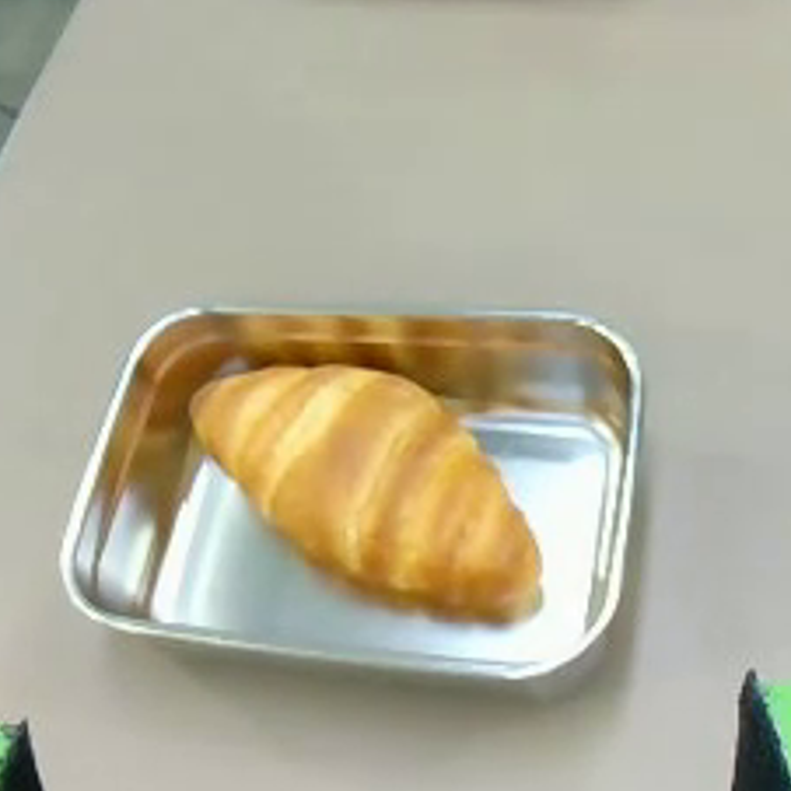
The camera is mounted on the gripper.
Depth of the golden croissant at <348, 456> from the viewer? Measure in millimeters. Roughly 422mm.
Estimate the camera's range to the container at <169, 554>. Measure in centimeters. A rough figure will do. 47cm, roughly.
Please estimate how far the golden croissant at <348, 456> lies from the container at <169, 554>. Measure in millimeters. Somewhere around 90mm.
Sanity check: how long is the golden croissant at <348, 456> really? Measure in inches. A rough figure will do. Around 5in, longest side.
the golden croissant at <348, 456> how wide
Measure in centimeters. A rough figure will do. That'd be about 7cm.
